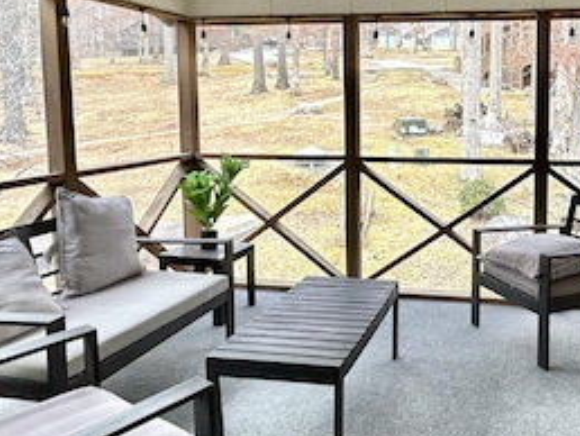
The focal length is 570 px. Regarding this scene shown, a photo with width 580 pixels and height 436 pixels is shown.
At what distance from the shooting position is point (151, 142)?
5.09 m

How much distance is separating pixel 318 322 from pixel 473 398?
2.99 feet

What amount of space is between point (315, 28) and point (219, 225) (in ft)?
6.49

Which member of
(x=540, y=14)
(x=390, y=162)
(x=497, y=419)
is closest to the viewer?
(x=497, y=419)

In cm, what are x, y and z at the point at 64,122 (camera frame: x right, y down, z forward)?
(-135, -64, 406)

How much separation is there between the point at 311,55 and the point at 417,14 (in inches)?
44.5

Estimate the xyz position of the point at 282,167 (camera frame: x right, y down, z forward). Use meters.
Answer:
(-0.01, -0.47, 5.29)

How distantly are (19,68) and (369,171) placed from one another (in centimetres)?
259

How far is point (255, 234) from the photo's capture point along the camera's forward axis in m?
5.09

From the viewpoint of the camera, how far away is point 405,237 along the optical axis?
504 centimetres

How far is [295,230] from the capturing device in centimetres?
528

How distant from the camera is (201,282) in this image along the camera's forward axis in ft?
12.2

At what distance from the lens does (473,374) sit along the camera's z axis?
10.6 ft

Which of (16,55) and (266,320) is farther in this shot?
(16,55)

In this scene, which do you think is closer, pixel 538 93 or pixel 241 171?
pixel 538 93

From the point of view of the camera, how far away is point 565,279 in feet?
10.8

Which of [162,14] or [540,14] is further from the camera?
[162,14]

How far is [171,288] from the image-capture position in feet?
11.7

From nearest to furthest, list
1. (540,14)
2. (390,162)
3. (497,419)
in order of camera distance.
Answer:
(497,419)
(540,14)
(390,162)

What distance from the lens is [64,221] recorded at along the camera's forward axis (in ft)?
12.1

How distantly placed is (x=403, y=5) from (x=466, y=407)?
291 cm

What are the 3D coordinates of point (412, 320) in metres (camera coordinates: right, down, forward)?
(0.92, 0.73, 4.12)

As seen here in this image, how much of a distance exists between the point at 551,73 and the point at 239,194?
9.33 feet
